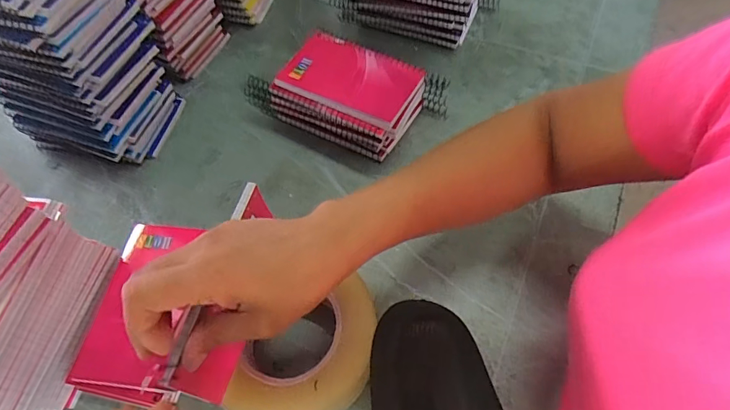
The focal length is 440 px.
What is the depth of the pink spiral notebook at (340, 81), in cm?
43.4
